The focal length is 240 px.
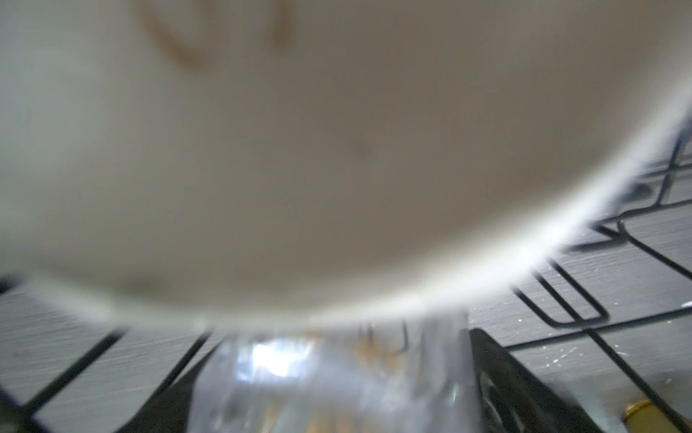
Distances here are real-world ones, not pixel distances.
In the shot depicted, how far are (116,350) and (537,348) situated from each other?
35.2 centimetres

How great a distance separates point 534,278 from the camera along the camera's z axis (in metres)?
0.19

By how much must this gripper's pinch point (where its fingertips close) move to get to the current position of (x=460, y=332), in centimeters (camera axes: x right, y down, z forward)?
(8.8, 4.4, 10.2)

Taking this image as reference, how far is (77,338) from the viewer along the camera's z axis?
17.9cm

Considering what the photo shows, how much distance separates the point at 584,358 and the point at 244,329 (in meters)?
0.31

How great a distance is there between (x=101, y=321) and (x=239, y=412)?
0.16 metres

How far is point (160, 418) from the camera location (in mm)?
61

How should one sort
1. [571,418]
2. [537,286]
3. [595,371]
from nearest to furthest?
1. [571,418]
2. [537,286]
3. [595,371]

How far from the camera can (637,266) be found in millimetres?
195

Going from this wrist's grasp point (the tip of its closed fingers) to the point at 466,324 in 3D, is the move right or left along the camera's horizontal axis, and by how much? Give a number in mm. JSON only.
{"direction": "right", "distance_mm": 92}

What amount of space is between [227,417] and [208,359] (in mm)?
25

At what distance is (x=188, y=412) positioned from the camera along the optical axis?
2.76 inches

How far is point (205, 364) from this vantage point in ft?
0.25

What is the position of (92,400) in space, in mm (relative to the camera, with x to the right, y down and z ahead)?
(-219, 151, 203)

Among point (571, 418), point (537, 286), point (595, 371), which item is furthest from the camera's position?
point (595, 371)

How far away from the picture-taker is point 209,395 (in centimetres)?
7.9

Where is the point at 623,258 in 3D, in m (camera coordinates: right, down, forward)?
(0.214, 0.037, 0.190)

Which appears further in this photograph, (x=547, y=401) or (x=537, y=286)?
(x=537, y=286)

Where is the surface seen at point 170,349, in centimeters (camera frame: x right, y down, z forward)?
(-14.4, 10.4, 19.0)

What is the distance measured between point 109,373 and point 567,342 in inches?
15.55

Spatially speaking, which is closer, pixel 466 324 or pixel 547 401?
pixel 547 401

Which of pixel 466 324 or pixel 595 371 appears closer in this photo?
pixel 466 324

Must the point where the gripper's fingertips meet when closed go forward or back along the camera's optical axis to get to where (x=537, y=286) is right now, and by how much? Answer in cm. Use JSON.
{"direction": "forward", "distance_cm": 9.5}

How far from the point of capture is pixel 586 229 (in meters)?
0.18

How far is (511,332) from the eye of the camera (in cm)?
20.4

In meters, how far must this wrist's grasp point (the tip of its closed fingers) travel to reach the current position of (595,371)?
0.31

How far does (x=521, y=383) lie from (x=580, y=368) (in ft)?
0.91
